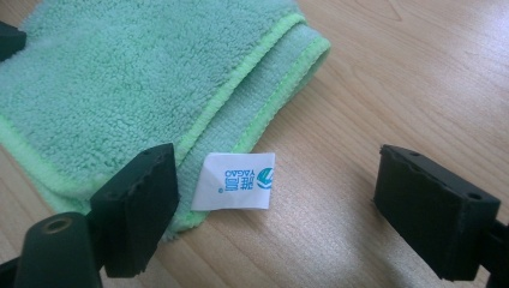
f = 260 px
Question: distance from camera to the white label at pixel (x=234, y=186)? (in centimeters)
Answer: 8

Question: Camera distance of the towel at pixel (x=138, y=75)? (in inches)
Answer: 4

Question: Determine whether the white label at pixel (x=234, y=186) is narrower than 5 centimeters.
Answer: Yes.

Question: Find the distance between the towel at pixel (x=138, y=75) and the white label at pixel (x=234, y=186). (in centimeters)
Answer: 6

